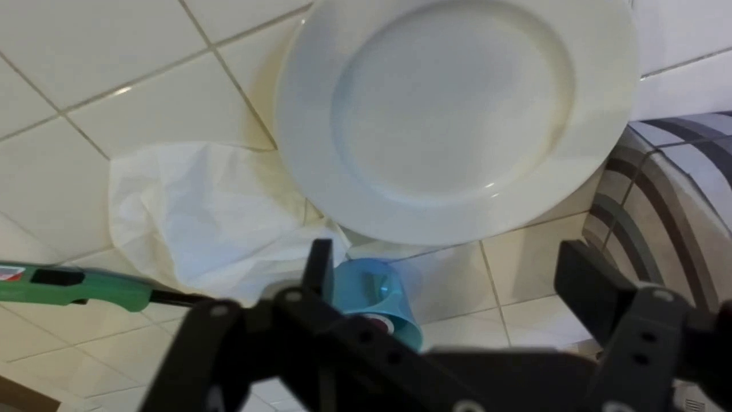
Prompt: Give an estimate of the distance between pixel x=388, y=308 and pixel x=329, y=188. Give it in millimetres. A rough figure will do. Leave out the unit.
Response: 101

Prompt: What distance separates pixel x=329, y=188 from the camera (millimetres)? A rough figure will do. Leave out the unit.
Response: 285

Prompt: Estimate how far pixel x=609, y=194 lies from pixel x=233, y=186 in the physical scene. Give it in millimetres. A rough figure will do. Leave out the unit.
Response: 269

